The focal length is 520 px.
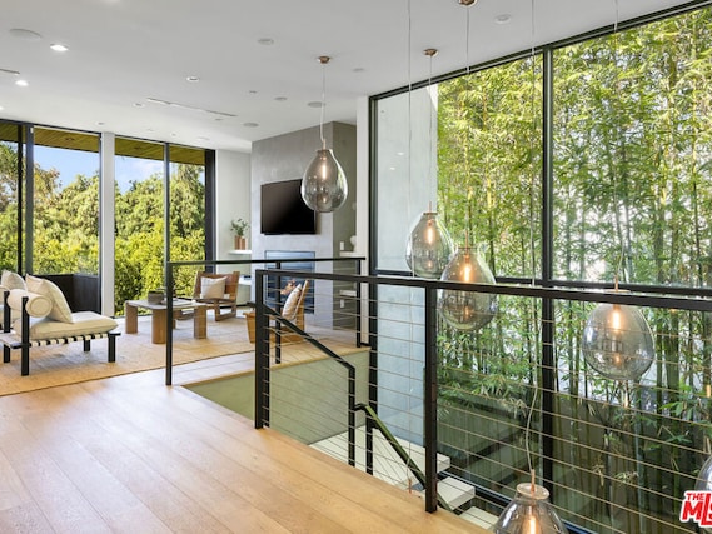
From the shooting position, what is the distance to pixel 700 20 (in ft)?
12.0

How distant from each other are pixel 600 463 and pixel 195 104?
5529 millimetres

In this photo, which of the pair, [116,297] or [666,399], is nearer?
[666,399]

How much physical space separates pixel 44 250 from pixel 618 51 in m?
7.40

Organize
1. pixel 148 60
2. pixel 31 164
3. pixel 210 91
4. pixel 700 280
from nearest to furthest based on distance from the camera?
pixel 700 280 < pixel 148 60 < pixel 210 91 < pixel 31 164

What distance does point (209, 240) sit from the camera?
9.32m

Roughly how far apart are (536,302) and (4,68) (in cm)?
525

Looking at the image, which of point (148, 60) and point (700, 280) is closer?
point (700, 280)

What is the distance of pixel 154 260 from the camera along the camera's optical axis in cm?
852

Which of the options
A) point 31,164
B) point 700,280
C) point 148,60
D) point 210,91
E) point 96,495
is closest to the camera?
point 96,495

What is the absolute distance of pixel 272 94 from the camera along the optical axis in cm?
572

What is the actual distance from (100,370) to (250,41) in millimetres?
3187

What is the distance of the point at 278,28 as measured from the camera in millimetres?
3929

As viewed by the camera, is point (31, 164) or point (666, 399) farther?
point (31, 164)

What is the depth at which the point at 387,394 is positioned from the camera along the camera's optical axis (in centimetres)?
589

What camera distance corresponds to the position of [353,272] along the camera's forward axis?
21.8 feet

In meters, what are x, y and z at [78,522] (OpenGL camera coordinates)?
(-1.18, -1.08, -2.19)

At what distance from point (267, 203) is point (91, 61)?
12.2ft

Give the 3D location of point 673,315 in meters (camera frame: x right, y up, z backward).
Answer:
(2.25, -0.35, -3.77)

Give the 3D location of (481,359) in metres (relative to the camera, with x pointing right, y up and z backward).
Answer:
(1.18, -0.87, -4.96)

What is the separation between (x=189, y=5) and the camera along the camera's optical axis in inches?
139

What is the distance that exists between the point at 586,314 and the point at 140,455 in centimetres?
326

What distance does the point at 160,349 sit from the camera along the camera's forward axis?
575 cm
